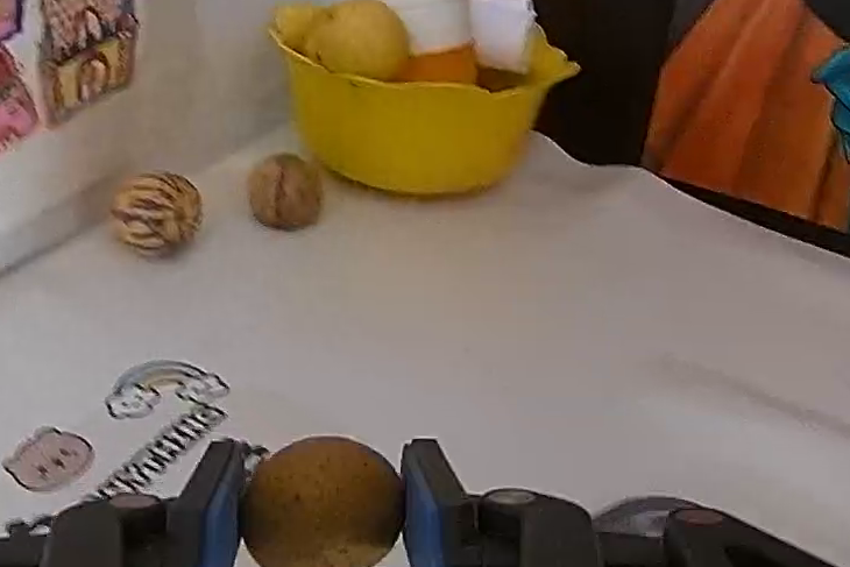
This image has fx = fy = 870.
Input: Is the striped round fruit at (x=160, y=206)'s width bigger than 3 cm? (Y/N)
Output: Y
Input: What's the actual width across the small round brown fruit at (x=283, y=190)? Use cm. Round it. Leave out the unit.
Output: 5
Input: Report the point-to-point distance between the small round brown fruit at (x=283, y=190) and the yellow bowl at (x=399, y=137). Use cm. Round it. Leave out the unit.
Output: 8
